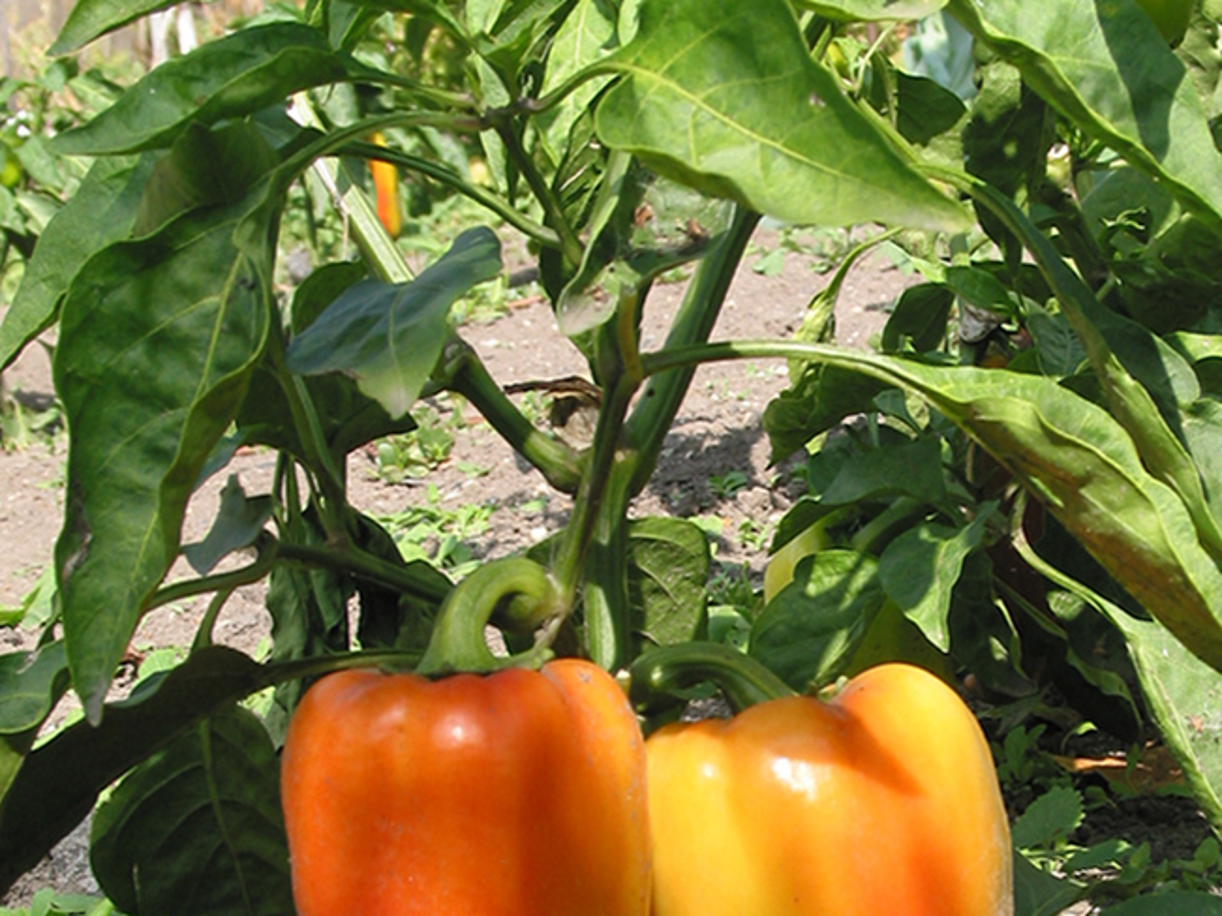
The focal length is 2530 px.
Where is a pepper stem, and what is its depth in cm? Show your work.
Location: (704, 672)
Edge pixels: (631, 669), (793, 691)
Apparent size = √((793 − 631)² + (691 − 669)²) = 163 px
Actual size ≈ 3.7 cm
Depth = focal length × actual size / apparent size = 2530 × 3.7 / 163 = 57.4 cm
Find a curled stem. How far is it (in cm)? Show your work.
Location: (494, 607)
Edge pixels: (419, 671), (552, 577)
Apparent size = √((552 − 419)² + (671 − 577)²) = 163 px
Actual size ≈ 3.6 cm
Depth = focal length × actual size / apparent size = 2530 × 3.6 / 163 = 55.9 cm
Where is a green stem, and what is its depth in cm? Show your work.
Location: (687, 333)
Edge pixels: (631, 494), (744, 209)
Apparent size = √((744 − 631)² + (494 − 209)²) = 307 px
Actual size ≈ 7.3 cm
Depth = focal length × actual size / apparent size = 2530 × 7.3 / 307 = 60.2 cm
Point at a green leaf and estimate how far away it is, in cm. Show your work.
Location: (151, 410)
Edge pixels: (87, 714), (207, 211)
Apparent size = √((207 − 87)² + (714 − 211)²) = 517 px
Actual size ≈ 9.7 cm
Depth = focal length × actual size / apparent size = 2530 × 9.7 / 517 = 47.5 cm
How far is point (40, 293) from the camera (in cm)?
52.7
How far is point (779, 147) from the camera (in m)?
0.444
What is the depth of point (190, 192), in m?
0.492
